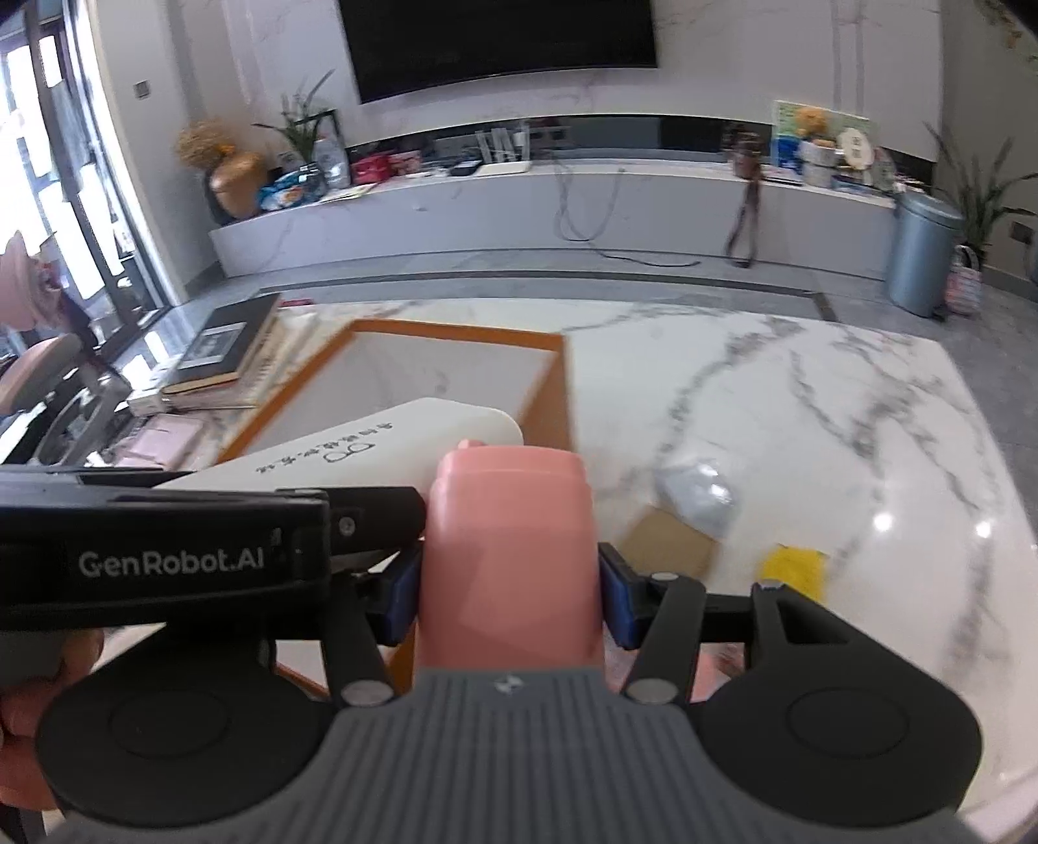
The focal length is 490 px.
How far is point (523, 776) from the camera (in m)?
0.04
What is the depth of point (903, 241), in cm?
111.5
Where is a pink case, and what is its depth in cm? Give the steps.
Pixel: (510, 561)
Edges: (423, 557), (597, 559)
Size in pixels = √((597 - 423)² + (559 - 557)²) = 174 px
Actual size ≈ 4.2 cm
Distance = focal length · actual size / size in pixels = 490 · 4.2 / 174 = 11.8 cm
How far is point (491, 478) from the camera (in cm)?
12.2
